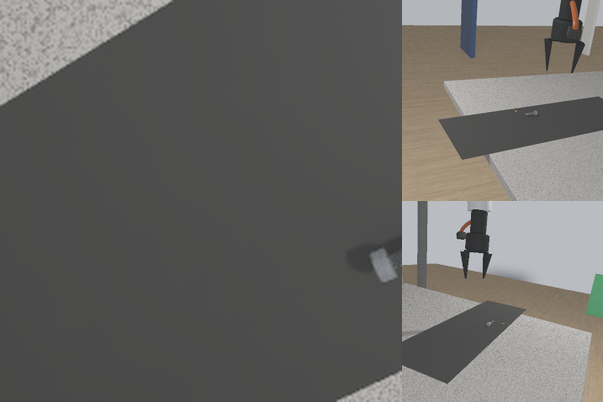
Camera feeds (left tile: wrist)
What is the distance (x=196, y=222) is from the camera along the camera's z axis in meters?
0.34

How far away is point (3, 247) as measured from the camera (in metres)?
0.36

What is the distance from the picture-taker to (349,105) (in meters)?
0.31

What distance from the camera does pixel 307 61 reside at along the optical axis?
0.30 metres
